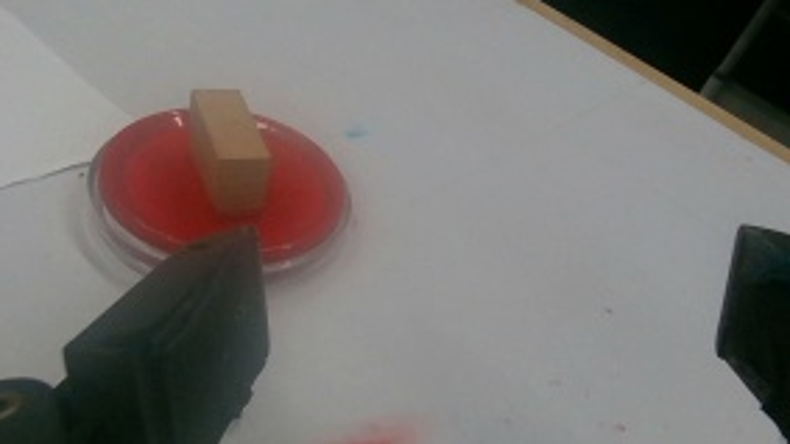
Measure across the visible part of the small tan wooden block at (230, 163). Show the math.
Physical size ≈ 3.9 cm
Edge pixels: (230, 90), (230, 213)
Size in the image = 213 - 90 = 123 px
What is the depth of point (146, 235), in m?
0.168
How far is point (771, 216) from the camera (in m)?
0.343
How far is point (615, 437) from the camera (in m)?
0.187
